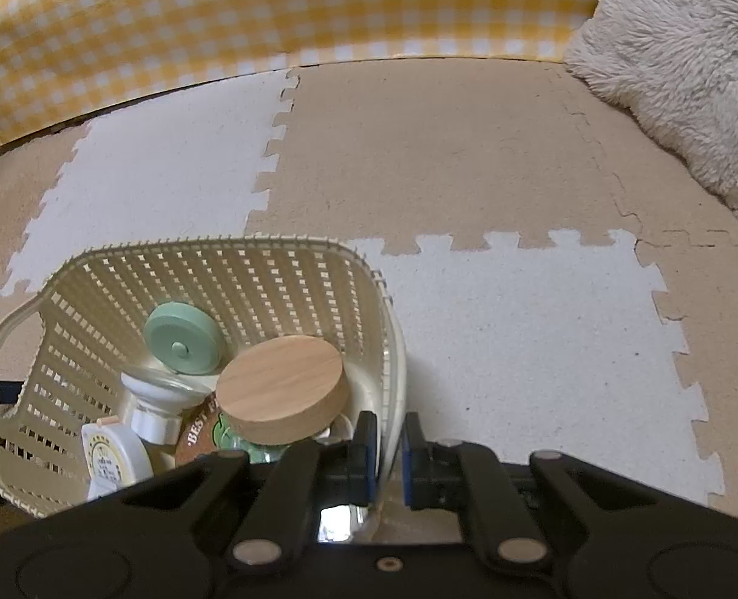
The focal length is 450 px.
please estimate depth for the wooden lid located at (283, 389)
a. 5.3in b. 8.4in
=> b
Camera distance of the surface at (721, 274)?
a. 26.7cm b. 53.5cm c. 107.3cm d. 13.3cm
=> a
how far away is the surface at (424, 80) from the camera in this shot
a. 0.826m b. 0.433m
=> b
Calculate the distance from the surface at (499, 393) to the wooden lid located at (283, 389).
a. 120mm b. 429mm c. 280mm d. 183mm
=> a
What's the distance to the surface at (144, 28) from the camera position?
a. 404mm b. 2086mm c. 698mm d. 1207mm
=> a
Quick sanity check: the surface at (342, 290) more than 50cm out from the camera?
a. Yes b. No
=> b
